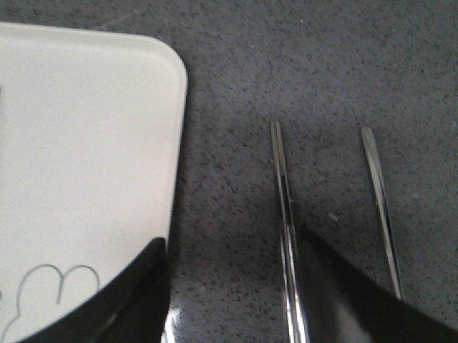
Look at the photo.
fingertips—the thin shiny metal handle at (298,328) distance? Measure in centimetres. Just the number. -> 13.9
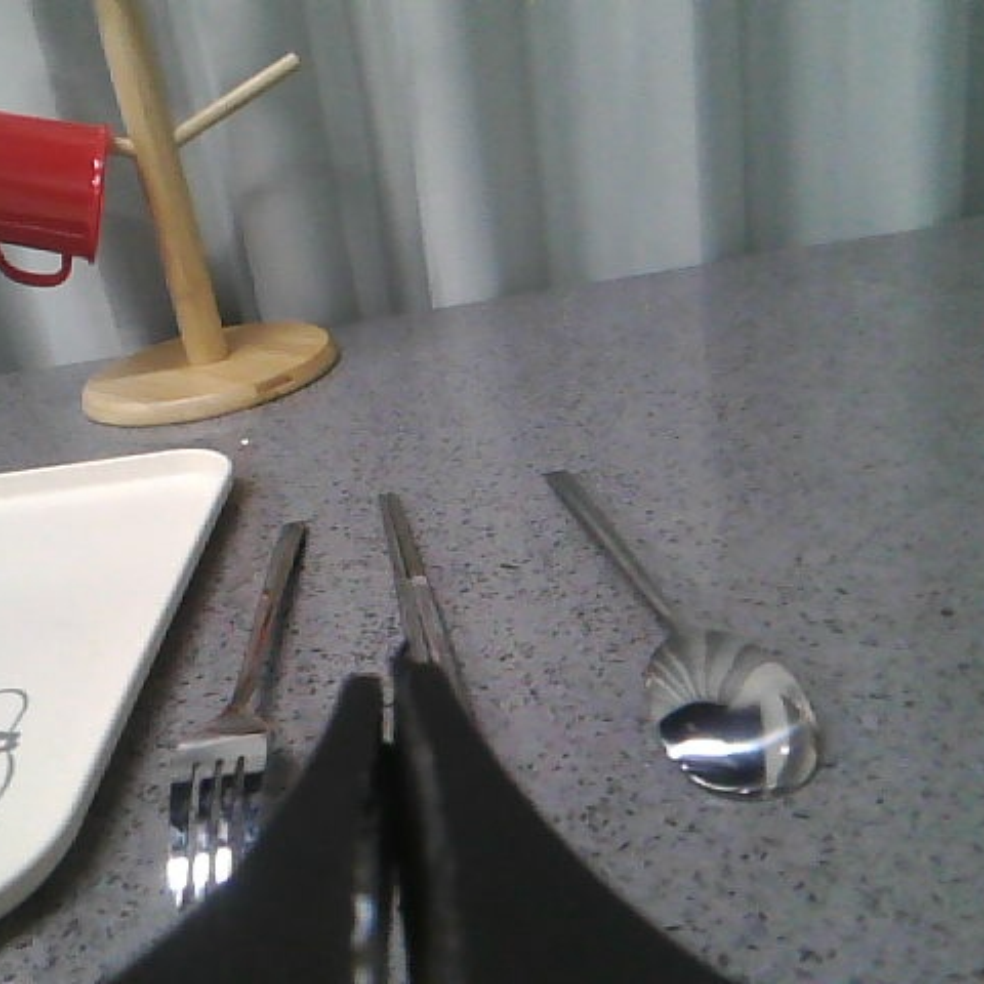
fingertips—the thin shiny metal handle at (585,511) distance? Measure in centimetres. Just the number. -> 24.6
